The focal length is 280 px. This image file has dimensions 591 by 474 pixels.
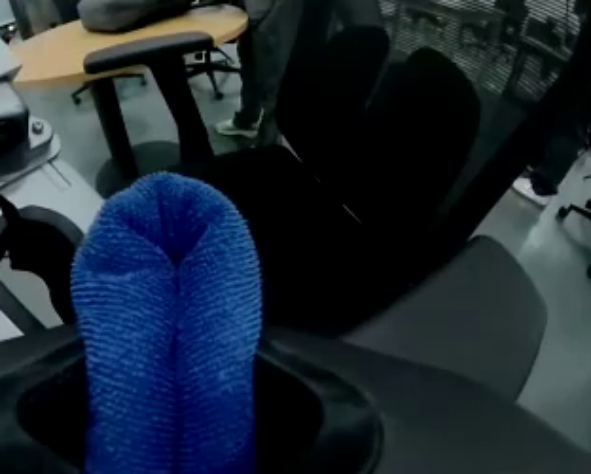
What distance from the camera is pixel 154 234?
0.259 ft

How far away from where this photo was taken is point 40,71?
42.8 cm

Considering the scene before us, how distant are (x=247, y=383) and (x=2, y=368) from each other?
0.07m

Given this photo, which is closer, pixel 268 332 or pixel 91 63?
pixel 268 332

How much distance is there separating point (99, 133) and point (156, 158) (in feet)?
2.36

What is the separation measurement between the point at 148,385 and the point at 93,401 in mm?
18

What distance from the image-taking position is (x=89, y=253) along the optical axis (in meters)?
0.07

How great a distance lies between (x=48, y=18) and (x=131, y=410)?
180.34 inches

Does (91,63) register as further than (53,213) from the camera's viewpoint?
Yes

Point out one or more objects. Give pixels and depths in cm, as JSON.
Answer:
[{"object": "cloth", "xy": [165, 291], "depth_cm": 7.6}]

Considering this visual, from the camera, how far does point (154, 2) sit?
2.118ft

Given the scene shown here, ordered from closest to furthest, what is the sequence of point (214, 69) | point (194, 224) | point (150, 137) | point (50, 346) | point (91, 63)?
point (50, 346)
point (194, 224)
point (91, 63)
point (150, 137)
point (214, 69)

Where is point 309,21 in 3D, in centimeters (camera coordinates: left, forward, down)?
(-5.3, 44.0, -37.2)

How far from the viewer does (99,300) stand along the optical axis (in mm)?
65

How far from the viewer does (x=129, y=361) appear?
0.215ft

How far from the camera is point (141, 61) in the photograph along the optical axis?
1.217ft

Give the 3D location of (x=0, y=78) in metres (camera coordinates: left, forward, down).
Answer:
(0.100, 0.053, -0.054)

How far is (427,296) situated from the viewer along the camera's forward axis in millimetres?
157
